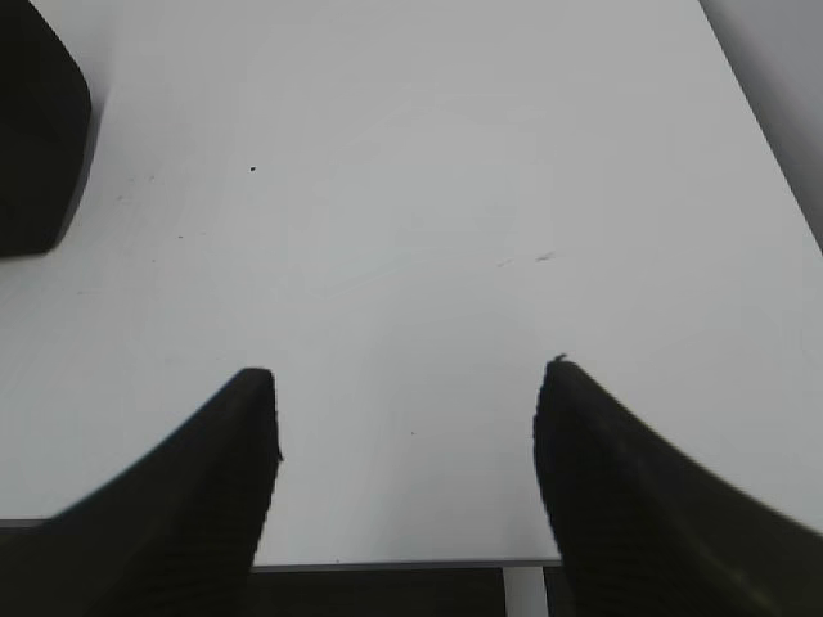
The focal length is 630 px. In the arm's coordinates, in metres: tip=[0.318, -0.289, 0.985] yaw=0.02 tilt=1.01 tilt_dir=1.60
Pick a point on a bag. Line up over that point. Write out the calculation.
Bag: pixel (39, 129)
Spot straight below the gripper: (414, 592)
Error right in the image ≈ -0.231 m
Error up in the image ≈ 0.265 m
Image right, in the arm's axes = (cos(yaw), sin(yaw)) = (cos(0.02), sin(0.02)) = (1.000, 0.020)
Image up, in the arm's axes = (-sin(yaw), cos(yaw)) = (-0.020, 1.000)
Move = error right × image right + error up × image up = -0.231 × (1.000, 0.020) + 0.265 × (-0.020, 1.000) = (-0.236, 0.260) m
New position = tip + move = (0.318, -0.289) + (-0.236, 0.260) = (0.082, -0.029) m
Length of the move = √((-0.236)² + 0.260²) = 0.351 m
Lined up before the move (within 0.02 m)? 0.351 ≥ 0.02, so no
